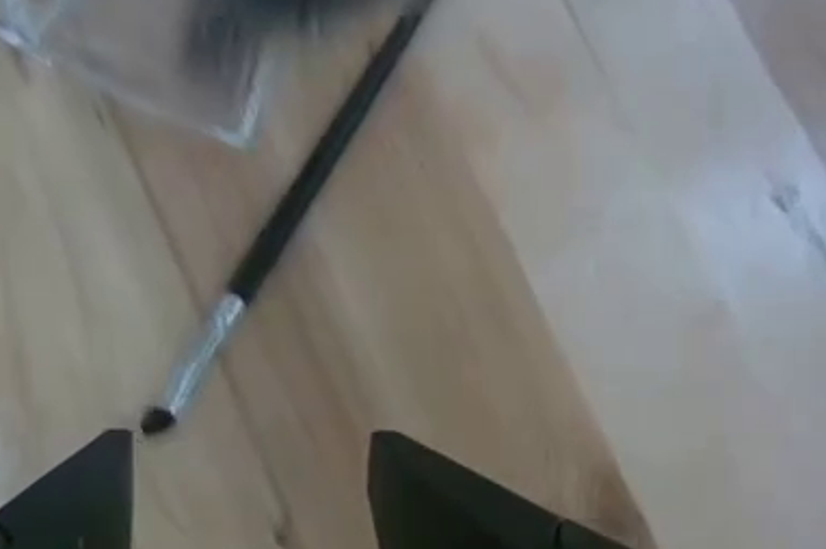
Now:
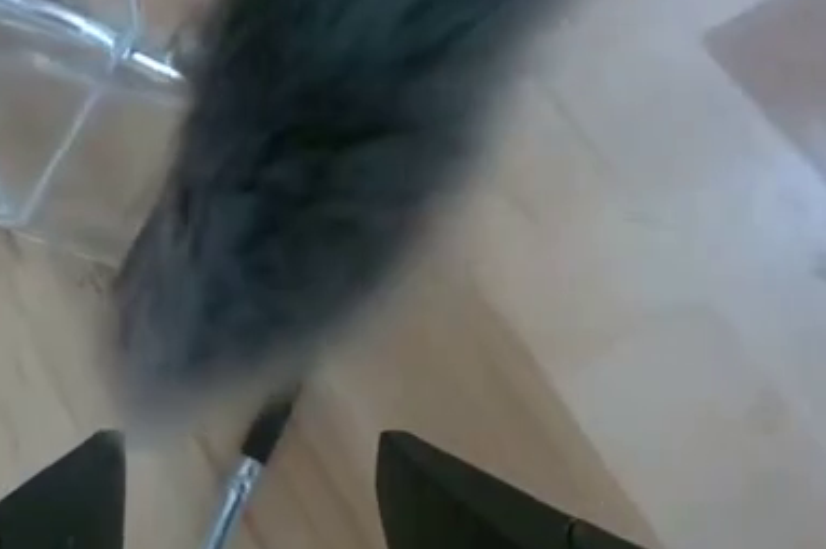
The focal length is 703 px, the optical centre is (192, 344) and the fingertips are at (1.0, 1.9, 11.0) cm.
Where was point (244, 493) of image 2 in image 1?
[224, 331]
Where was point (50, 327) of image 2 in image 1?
[51, 148]
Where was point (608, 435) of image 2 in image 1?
[568, 325]
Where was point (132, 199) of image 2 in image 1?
[147, 33]
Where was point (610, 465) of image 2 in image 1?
[566, 353]
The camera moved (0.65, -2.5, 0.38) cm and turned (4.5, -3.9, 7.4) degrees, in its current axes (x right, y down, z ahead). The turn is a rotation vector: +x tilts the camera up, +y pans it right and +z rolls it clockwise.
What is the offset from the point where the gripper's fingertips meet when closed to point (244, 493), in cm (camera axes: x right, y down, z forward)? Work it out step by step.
Same point in image 1: (224, 331)
Lens distortion: small
Without the rotation = (224, 331) rotated by (-4.5, 3.9, -7.4) degrees = (274, 379)
Shift in y = 379 - 493 = -114 px
Pixels from centre = 379 - 344 = 35 px
Depth = (focal length · move down - pixels from centre · move ahead) / shift = (703 · (-2.5) - 35 · 0.38) / (-114) = (-1757.5 - 13.3) / (-114) = -1770.8 / (-114) = 15.5 cm
Right of the camera = (x - centre x) · depth / focal length = (244 - 192) · 15.5 / 703 = 1.1 cm
Down from the camera = (y - centre y) · depth / focal length = (493 - 344) · 15.5 / 703 = 3.3 cm
Offset = (right, down, depth) - fingertips = (1.1, 3.3, 15.5) - (1.0, 1.9, 11.0) = (0.1, 1.4, 4.5) cm
Would closing now pinch that exact spot? no
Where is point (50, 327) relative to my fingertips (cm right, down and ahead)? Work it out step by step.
Same point in image 1: (51, 148)
Lens distortion: small
Without the rotation = (51, 148) rotated by (-4.5, 3.9, -7.4) degrees = (82, 224)
Shift in y = 224 - 327 = -103 px
Pixels from centre = 224 - 344 = -120 px
Depth = (focal length · move down - pixels from centre · move ahead) / shift = (703 · (-2.5) - (-120) · 0.38) / (-103) = (-1757.5 - (-45.6)) / (-103) = -1711.9 / (-103) = 16.6 cm
Right of the camera = (x - centre x) · depth / focal length = (50 - 192) · 16.6 / 703 = -3.4 cm
Down from the camera = (y - centre y) · depth / focal length = (327 - 344) · 16.6 / 703 = -0.4 cm
Offset = (right, down, depth) - fingertips = (-3.4, -0.4, 16.6) - (1.0, 1.9, 11.0) = (-4.4, -2.3, 5.6) cm
Would closing now pinch that exact spot? no
